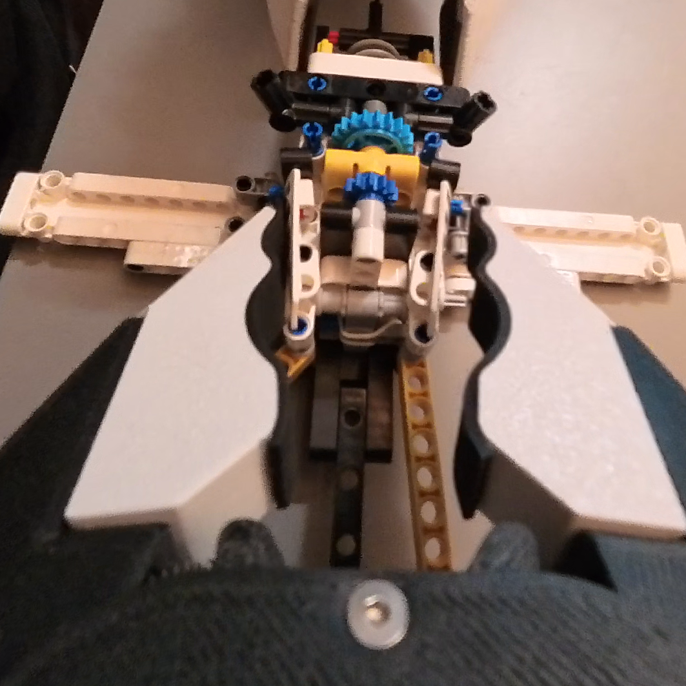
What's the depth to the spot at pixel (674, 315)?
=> I'd say 0.181 m.
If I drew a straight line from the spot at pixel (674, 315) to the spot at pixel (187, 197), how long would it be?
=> Roughly 0.177 m.
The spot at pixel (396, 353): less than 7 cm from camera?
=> No
